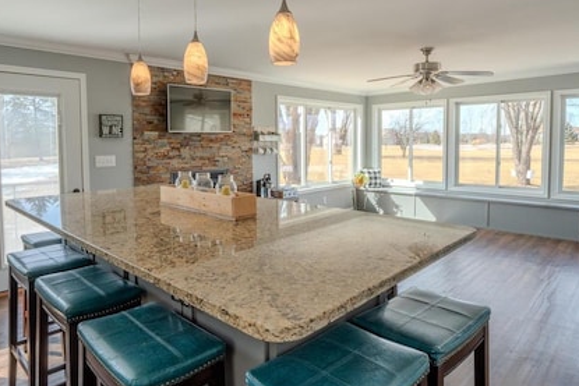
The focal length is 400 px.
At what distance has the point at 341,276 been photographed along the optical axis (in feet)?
3.94

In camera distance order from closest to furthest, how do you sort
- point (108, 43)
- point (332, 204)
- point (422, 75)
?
point (108, 43)
point (422, 75)
point (332, 204)

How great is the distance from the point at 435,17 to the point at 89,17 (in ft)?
8.96

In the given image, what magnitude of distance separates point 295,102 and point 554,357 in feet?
15.0

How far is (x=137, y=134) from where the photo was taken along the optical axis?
4.28m

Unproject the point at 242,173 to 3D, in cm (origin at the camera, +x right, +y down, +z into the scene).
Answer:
(-68, -29, 552)

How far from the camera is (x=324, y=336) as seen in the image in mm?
1312

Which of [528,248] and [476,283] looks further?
[528,248]

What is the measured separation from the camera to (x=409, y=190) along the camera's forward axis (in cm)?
734

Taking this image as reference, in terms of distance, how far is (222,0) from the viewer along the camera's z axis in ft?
8.59

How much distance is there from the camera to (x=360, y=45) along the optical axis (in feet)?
13.3

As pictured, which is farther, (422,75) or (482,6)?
(422,75)

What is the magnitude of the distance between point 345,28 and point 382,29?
35 centimetres

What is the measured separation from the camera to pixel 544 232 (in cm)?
604

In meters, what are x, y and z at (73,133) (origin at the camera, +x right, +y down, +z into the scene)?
(-2.17, -0.60, 3.77)

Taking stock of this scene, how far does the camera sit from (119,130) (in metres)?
4.09

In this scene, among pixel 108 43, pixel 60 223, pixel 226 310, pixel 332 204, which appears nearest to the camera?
pixel 226 310

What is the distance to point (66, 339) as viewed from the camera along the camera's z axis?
5.15 feet

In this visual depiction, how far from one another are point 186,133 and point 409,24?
2.75 m

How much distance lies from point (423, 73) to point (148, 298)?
367 centimetres

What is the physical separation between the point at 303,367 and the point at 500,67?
18.7 ft

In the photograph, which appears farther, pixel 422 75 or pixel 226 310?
pixel 422 75

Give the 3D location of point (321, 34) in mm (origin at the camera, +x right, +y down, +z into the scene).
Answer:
(288, -1475, 3572)
